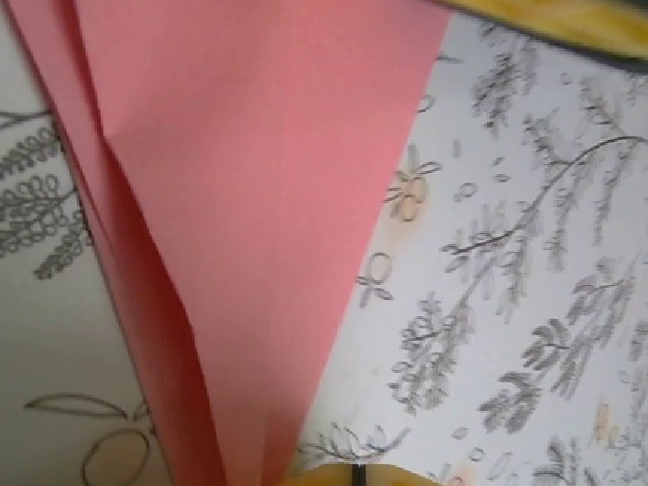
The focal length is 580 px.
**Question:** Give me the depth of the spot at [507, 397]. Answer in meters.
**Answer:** Around 0.145 m

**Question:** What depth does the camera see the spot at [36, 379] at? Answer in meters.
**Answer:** Around 0.063 m

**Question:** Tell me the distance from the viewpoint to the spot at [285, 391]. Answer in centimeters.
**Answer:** Around 9.0 cm

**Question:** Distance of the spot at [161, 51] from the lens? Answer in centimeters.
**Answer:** Around 6.9 cm

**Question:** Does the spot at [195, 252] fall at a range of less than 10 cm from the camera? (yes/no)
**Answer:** Yes

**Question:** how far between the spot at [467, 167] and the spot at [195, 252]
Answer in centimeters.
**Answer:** Around 6.5 cm

